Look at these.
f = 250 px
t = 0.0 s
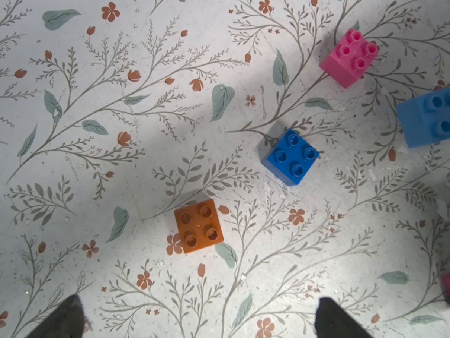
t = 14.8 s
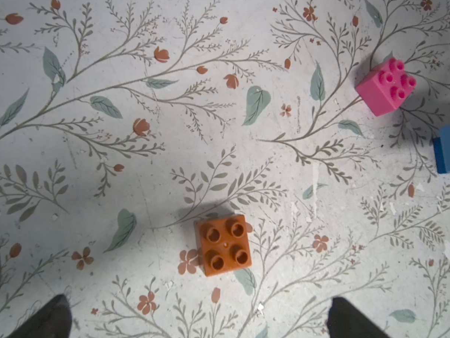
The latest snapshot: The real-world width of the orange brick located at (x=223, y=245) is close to 1.3 in.
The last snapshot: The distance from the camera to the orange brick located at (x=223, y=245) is 6.3 in.
